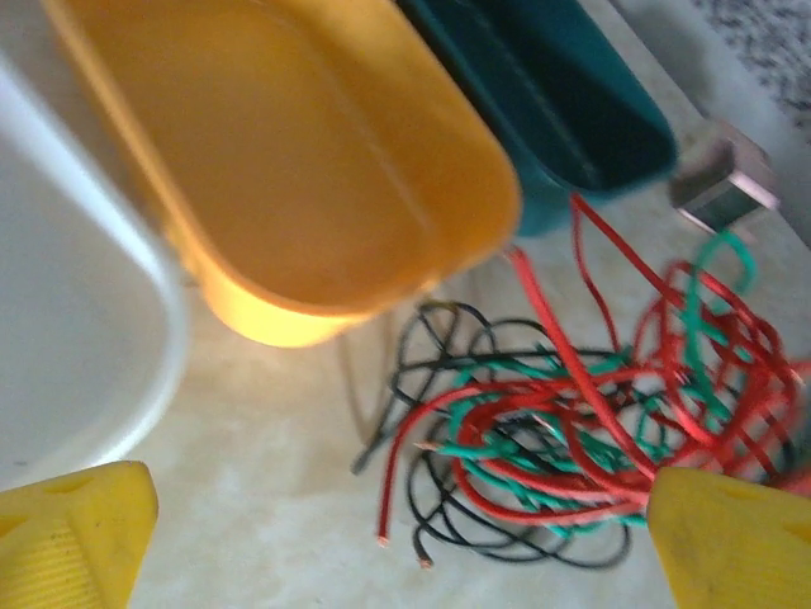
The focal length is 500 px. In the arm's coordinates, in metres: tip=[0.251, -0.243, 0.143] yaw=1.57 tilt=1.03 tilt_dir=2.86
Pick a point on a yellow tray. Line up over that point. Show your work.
Yellow tray: pixel (325, 176)
Going straight down, the gripper lands at: (260, 540)
Error right in the picture ≈ 0.007 m
Error up in the picture ≈ 0.186 m
Picture right, in the arm's axes = (cos(yaw), sin(yaw)) = (cos(1.57), sin(1.57)) = (0.001, 1.000)
Picture up, in the arm's axes = (-sin(yaw), cos(yaw)) = (-1.000, 0.001)
Move = error right × picture right + error up × picture up = 0.007 × (0.001, 1.000) + 0.186 × (-1.000, 0.001) = (-0.186, 0.007) m
Target = tip + move = (0.251, -0.243) + (-0.186, 0.007) = (0.065, -0.236) m
Length of the move = √((-0.186)² + 0.007²) = 0.186 m
Lined up already (within 0.02 m)? 0.186 ≥ 0.02, so no
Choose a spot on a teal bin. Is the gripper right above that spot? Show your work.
Teal bin: pixel (578, 126)
Going straight down, the gripper lands at: (260, 540)
Error right in the picture ≈ 0.201 m
Error up in the picture ≈ 0.305 m
Picture right, in the arm's axes = (cos(yaw), sin(yaw)) = (cos(1.57), sin(1.57)) = (0.001, 1.000)
Picture up, in the arm's axes = (-sin(yaw), cos(yaw)) = (-1.000, 0.001)
Move = error right × picture right + error up × picture up = 0.201 × (0.001, 1.000) + 0.305 × (-1.000, 0.001) = (-0.305, 0.201) m
Target = tip + move = (0.251, -0.243) + (-0.305, 0.201) = (-0.054, -0.042) m
Length of the move = √((-0.305)² + 0.201²) = 0.365 m
Lined up (within 0.02 m)? 0.365 ≥ 0.02, so no
